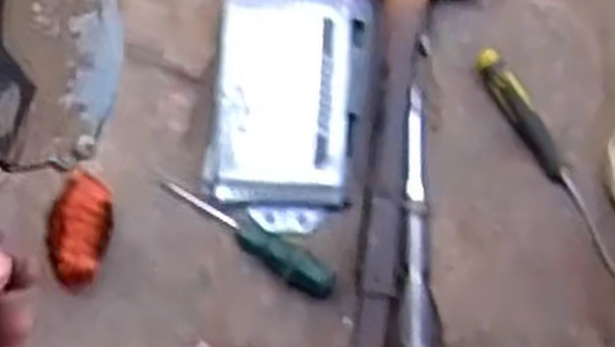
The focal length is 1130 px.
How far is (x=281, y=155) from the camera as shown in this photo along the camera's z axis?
2.236ft

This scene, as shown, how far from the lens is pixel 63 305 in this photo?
2.211 feet

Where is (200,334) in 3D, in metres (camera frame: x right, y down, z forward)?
(-0.065, 0.097, 0.676)

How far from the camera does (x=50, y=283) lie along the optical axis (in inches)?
26.55

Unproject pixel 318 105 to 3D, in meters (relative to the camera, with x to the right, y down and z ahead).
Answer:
(0.006, -0.041, 0.682)

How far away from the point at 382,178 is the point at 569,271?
12.7 centimetres

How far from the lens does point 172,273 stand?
2.228 feet

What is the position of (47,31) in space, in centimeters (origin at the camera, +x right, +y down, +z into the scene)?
(-7.4, -4.0, 32.0)

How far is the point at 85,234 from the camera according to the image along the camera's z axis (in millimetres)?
656

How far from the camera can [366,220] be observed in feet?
2.196

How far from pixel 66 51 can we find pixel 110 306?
37.2 centimetres

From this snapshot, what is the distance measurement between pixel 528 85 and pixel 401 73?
78 millimetres

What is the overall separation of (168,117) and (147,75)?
0.030 meters

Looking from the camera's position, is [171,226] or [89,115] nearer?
[89,115]

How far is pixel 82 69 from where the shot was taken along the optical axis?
331 millimetres

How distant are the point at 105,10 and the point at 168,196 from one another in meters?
0.362

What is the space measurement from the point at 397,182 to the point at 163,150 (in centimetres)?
14.4

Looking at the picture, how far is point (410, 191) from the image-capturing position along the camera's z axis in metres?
0.686

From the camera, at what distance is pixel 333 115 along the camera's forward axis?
2.230 feet

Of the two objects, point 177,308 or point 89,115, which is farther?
point 177,308

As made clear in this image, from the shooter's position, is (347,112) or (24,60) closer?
(24,60)
